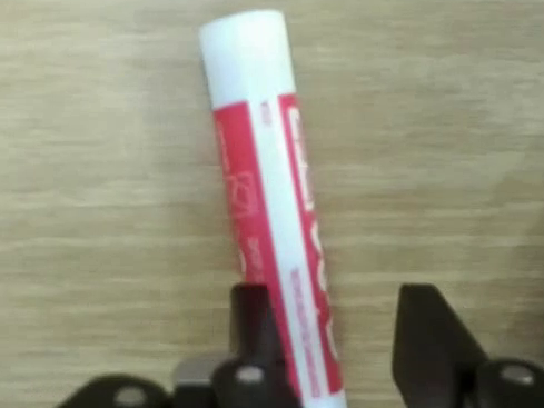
[request] Depth reading at the orange marker seen at (x=268, y=179) in cm? Number only.
[reply] 17.1
[request] Estimate the camera's range to pixel (x=257, y=67). Give it in cm. Number only.
[reply] 17.0
[request] Could you work out the distance between pixel (x=278, y=80) and the orange marker seen at (x=268, y=179) in cm? Number only.
[reply] 2.1
[request] depth from camera for pixel (x=147, y=123)
Give it in cm. Number only.
[reply] 18.2
[request] Estimate the camera's range to pixel (x=80, y=301). Give it in cm. Number only.
[reply] 18.1
